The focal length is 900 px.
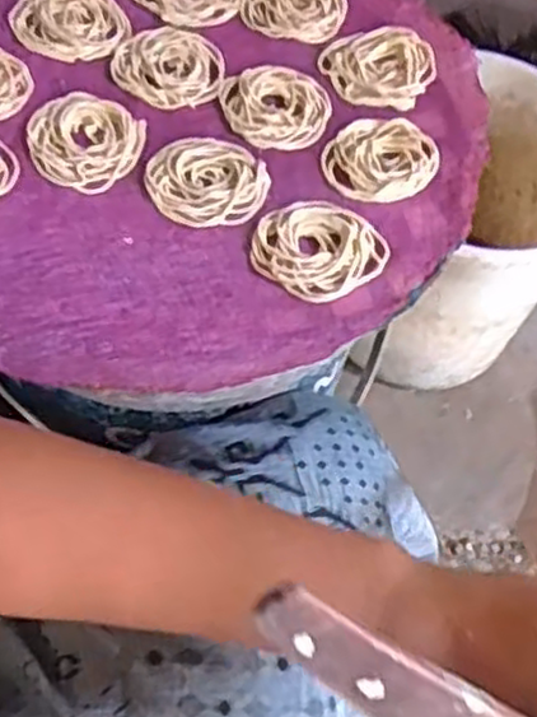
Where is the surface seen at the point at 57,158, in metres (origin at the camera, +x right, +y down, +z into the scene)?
(-0.123, -0.117, 0.523)

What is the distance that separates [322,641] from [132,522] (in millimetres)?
129

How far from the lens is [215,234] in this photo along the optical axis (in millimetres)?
514

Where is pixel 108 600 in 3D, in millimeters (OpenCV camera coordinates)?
(-64, 97, 367)

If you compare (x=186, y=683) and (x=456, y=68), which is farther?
(x=456, y=68)

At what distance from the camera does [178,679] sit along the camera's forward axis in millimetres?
453

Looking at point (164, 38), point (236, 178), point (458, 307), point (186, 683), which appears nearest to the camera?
point (186, 683)

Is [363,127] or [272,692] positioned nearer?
[272,692]

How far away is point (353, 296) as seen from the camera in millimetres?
490

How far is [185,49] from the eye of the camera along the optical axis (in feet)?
1.919

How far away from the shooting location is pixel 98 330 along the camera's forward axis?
46.4 cm

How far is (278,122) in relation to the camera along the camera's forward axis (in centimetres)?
56.3

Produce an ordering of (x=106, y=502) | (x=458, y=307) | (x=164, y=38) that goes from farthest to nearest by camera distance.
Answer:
(x=458, y=307) > (x=164, y=38) > (x=106, y=502)

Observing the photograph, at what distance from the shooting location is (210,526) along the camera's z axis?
0.360 metres

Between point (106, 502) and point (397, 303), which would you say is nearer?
point (106, 502)

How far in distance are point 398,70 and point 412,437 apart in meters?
0.426

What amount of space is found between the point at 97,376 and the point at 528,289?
43.4 centimetres

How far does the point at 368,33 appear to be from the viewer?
61.0 centimetres

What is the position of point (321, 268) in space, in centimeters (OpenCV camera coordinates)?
(2.9, -5.0, 49.8)

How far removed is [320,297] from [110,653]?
0.214 m

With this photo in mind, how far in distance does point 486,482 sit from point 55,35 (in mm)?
583

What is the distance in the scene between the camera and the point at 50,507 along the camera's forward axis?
360mm

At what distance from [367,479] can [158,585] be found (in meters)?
0.197
